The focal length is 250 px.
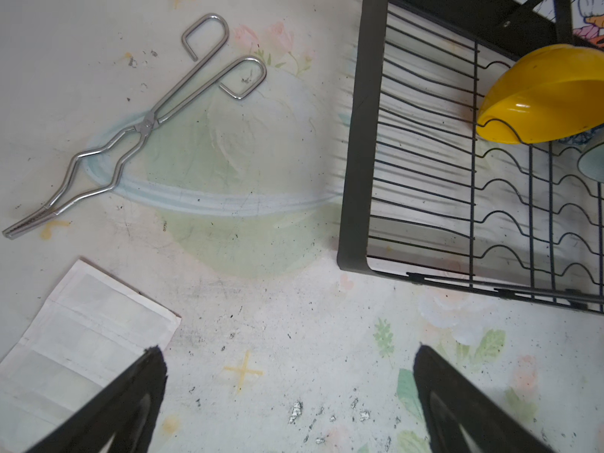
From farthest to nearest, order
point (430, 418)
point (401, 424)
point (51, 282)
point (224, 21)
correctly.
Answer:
point (401, 424) > point (224, 21) > point (51, 282) > point (430, 418)

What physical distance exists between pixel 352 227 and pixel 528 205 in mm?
278

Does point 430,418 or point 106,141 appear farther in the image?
point 106,141

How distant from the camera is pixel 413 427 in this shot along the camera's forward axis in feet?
0.871

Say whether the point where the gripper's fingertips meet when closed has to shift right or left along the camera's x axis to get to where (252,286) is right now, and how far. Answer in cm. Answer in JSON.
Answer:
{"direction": "left", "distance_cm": 4.0}

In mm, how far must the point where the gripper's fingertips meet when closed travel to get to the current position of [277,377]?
153

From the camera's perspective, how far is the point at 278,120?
24.7cm

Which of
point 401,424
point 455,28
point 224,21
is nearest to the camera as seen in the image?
point 224,21

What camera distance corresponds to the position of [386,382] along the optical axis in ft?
0.854

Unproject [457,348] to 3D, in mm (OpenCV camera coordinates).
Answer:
(169, 125, 290)

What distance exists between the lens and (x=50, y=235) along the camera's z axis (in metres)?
0.182

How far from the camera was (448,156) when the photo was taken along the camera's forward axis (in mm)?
307

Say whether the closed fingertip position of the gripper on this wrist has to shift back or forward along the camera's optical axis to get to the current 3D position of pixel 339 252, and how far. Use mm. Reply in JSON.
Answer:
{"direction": "forward", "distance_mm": 141}

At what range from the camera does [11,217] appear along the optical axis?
17.6 centimetres

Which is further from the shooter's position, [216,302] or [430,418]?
[216,302]

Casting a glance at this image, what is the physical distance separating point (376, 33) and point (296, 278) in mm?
216

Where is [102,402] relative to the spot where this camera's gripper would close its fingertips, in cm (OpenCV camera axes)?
(-4.7, -0.5, -3.0)

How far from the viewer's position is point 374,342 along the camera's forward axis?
10.23 inches

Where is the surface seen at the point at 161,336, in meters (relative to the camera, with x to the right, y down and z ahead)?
(-0.112, 0.081, 0.200)

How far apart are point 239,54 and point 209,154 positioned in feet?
0.327

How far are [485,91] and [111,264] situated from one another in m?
0.429

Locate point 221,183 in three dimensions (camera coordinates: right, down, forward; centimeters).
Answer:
(-7.3, -3.6, 22.5)

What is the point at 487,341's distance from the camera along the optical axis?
30.5 centimetres

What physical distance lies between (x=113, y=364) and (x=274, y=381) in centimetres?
12.7

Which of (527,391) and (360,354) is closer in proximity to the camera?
(360,354)

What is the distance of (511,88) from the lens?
9.92 inches

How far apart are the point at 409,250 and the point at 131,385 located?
26.5cm
